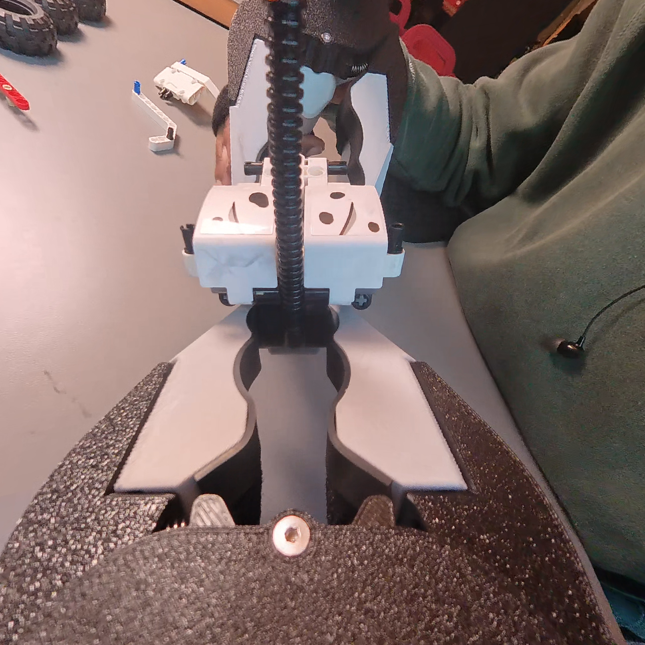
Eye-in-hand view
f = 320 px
Relative to the camera, point <205, 101> sits at a depth of 0.352 m.
Relative to the camera, point <507, 257> sits at a depth of 0.320 m.
Relative to the camera, point <311, 451> sits at a depth of 0.188 m.
Relative to the camera, point <329, 408> sits at a depth of 0.210 m.
Relative to the camera, point <201, 166> sits at a depth of 0.288 m.
